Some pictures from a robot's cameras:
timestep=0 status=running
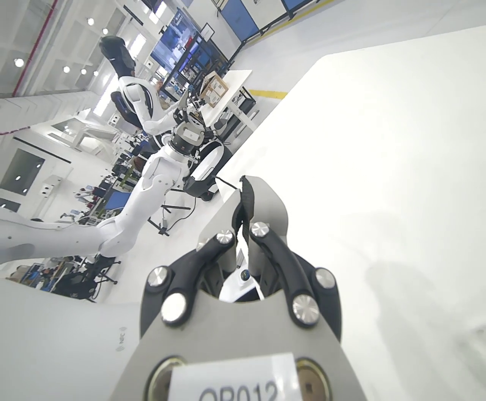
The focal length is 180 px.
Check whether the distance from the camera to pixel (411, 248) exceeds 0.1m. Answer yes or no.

Yes

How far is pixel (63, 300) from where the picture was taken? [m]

0.32

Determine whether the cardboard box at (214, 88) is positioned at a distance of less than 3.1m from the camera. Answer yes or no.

Yes

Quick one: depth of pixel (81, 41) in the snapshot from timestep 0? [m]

4.06

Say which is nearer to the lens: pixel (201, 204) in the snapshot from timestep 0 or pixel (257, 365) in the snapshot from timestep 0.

pixel (257, 365) in the snapshot from timestep 0

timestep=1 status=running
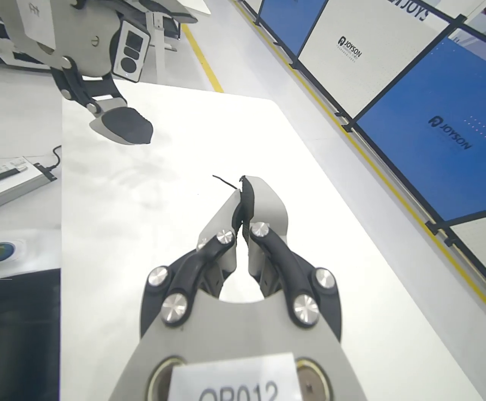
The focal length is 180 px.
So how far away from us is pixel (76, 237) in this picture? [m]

0.23

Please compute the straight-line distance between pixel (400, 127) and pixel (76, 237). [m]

2.61

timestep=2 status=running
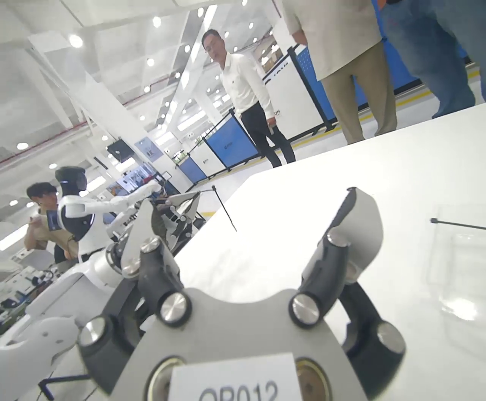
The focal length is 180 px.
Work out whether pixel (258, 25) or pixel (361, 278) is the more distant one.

pixel (258, 25)

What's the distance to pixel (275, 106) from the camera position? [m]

2.63

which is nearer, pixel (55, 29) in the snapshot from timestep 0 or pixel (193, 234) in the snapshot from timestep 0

pixel (193, 234) in the snapshot from timestep 0

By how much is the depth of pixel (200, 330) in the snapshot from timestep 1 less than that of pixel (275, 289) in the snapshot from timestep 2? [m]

0.21

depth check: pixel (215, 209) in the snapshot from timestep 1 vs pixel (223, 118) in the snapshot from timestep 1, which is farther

pixel (223, 118) in the snapshot from timestep 1

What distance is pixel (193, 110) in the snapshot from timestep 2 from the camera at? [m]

5.58

